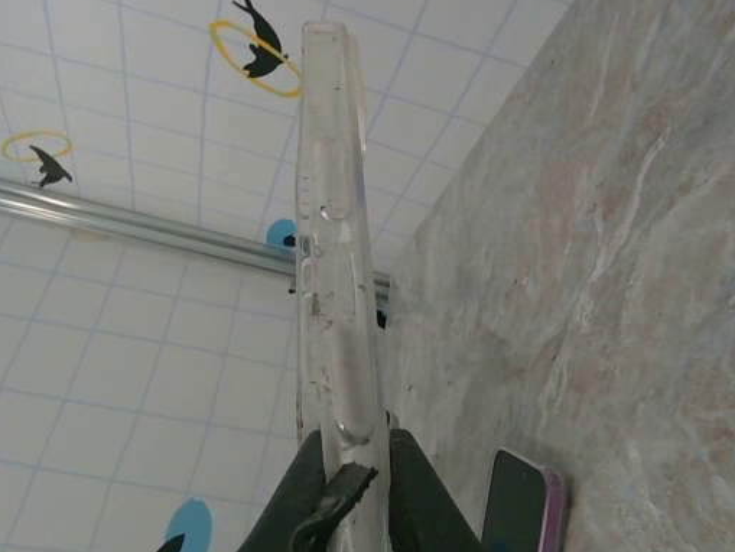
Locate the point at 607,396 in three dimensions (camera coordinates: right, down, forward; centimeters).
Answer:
(12.5, 6.3, 30.0)

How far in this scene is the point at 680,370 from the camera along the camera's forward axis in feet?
0.84

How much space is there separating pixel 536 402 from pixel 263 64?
0.40 metres

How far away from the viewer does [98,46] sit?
1.790 feet

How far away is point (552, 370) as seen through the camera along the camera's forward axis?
0.35 m

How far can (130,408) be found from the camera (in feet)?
2.24

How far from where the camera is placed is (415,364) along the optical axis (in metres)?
0.61

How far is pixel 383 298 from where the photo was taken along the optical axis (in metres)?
0.84

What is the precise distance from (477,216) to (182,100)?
13.28 inches

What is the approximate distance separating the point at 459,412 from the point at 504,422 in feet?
0.26

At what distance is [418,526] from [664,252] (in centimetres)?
26.2

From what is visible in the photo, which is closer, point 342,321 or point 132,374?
point 342,321

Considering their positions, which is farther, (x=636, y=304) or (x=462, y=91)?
(x=462, y=91)

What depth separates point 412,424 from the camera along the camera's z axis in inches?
22.63

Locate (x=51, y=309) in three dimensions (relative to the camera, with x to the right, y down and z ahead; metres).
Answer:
(-0.405, 0.044, 0.709)

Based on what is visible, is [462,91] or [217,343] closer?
[462,91]

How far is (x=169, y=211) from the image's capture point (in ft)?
2.54

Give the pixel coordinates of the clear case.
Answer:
(332,226)
